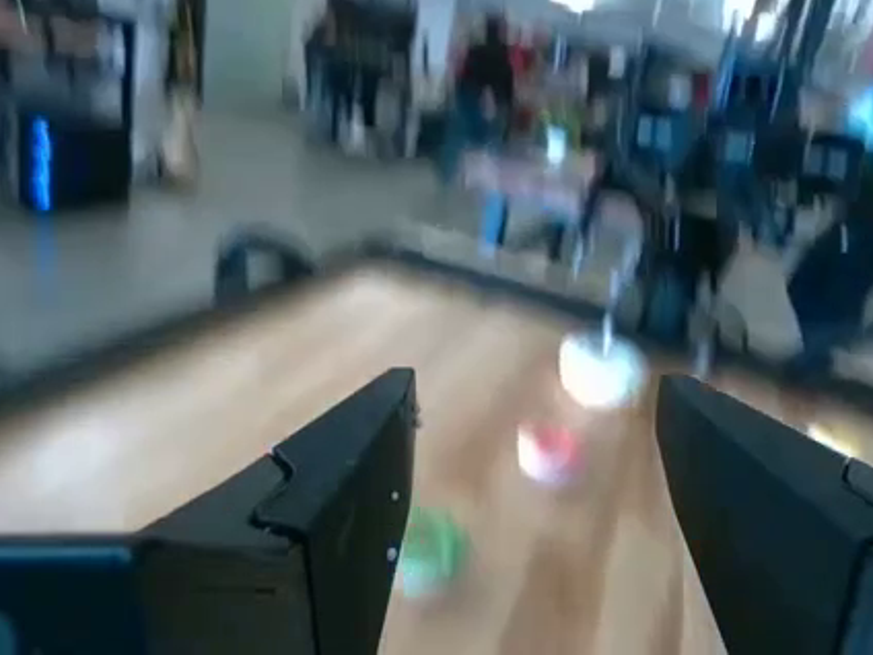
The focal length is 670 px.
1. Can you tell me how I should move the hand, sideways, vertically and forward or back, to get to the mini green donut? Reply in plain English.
Getting the fingertips onto the mini green donut requires moving 4.1 centimeters left, 19.0 centimeters down and 18.2 centimeters forward.
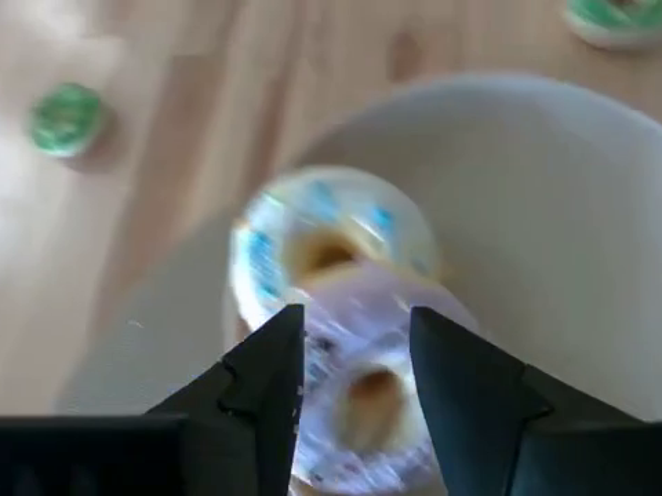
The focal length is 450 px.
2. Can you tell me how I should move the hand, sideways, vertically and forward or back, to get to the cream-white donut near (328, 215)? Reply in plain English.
Getting the fingertips onto the cream-white donut near (328, 215) requires moving 0.9 centimeters left, 0.9 centimeters up and 7.4 centimeters forward.
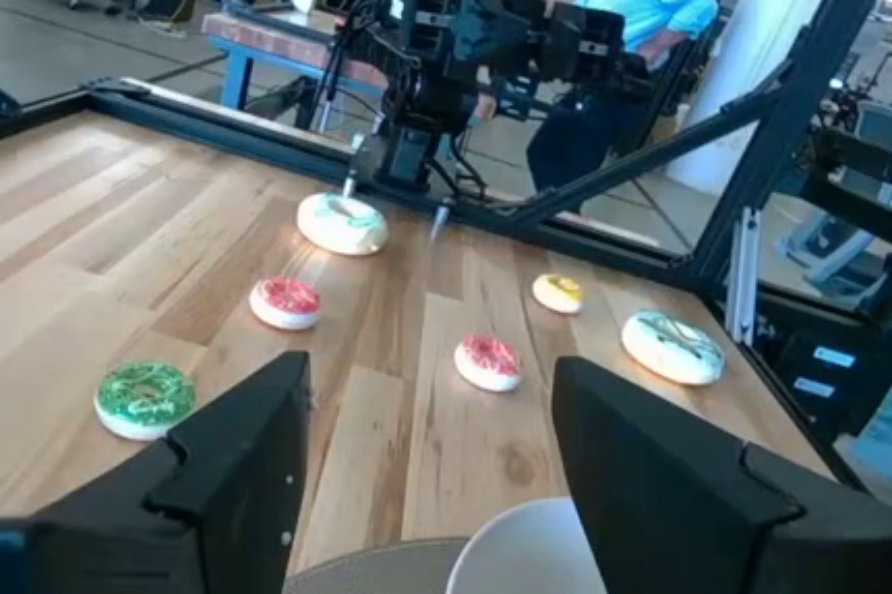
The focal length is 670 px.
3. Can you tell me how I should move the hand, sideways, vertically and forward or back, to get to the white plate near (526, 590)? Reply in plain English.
Getting the fingertips onto the white plate near (526, 590) requires moving 4.5 centimeters right, 15.0 centimeters down and 10.6 centimeters forward.
